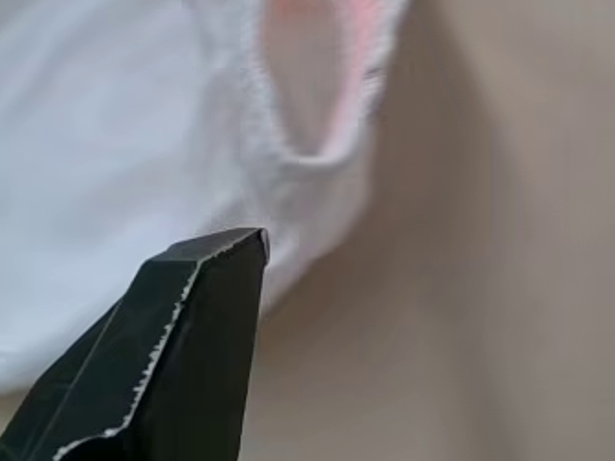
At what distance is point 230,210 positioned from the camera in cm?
23.6

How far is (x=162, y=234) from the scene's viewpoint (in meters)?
0.243

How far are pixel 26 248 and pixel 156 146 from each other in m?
0.056

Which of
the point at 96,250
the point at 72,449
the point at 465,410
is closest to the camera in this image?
the point at 72,449

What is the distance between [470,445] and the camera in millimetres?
181

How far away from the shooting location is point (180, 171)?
0.255 meters

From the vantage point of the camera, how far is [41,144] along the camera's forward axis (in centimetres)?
28.4

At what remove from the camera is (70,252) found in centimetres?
25.3

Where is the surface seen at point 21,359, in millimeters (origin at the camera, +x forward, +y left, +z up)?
(232, 85, -39)

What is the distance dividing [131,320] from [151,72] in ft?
0.754

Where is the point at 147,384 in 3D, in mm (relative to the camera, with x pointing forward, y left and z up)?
(62, 13, -13)

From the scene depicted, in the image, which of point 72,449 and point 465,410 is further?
point 465,410

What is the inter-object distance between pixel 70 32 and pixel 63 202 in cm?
8.5

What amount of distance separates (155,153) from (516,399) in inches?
5.96

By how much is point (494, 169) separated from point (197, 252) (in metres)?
0.152

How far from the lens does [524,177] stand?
21.3cm

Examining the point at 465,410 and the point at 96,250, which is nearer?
the point at 465,410

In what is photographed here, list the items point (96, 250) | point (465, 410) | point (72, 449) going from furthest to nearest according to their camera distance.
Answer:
point (96, 250) > point (465, 410) > point (72, 449)

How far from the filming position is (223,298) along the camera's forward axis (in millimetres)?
80

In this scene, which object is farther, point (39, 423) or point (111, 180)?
point (111, 180)

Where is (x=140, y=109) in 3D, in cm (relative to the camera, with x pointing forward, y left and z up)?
(27.7, 6.1, 4.5)

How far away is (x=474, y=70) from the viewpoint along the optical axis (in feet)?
0.776
